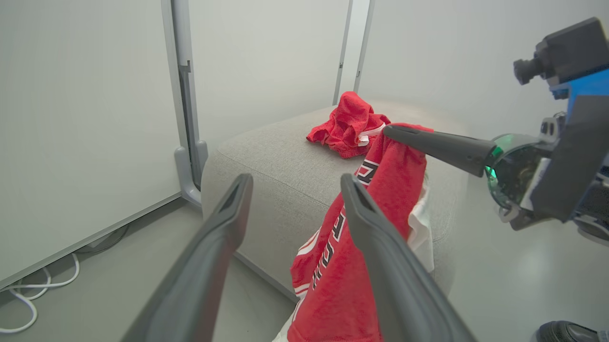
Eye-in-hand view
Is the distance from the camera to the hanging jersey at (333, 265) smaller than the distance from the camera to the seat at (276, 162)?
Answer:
Yes.
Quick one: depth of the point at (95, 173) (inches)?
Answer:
22.3 inches.
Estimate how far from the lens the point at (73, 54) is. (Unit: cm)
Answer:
46.2 centimetres.
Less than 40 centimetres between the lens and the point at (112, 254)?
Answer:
No.
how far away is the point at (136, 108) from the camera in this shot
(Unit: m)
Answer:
0.604 metres.
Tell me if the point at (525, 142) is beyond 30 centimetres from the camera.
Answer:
No.
